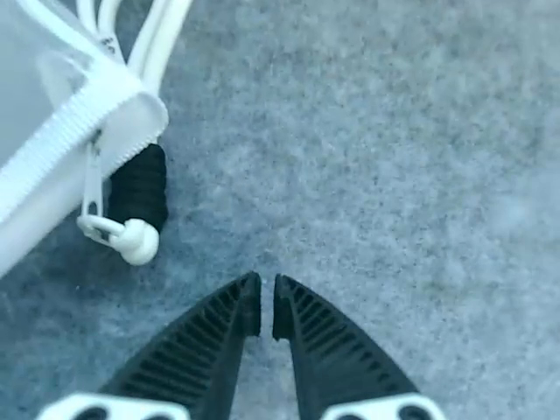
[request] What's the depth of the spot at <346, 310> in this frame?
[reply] 14.1 centimetres.
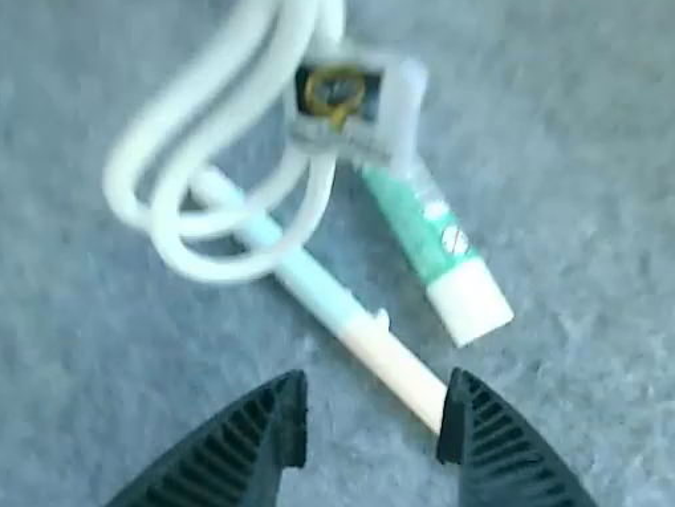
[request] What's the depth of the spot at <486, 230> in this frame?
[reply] 21.3 centimetres.
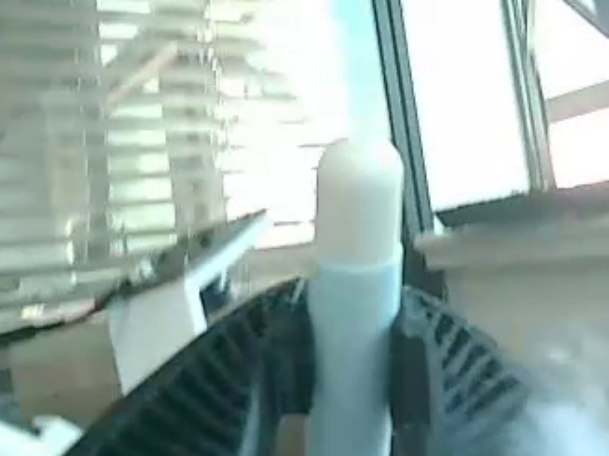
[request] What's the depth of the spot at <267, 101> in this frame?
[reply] 88.7 centimetres.
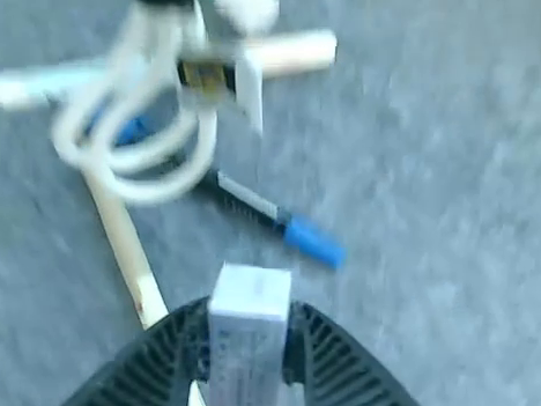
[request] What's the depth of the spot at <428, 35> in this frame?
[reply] 24.4 centimetres.
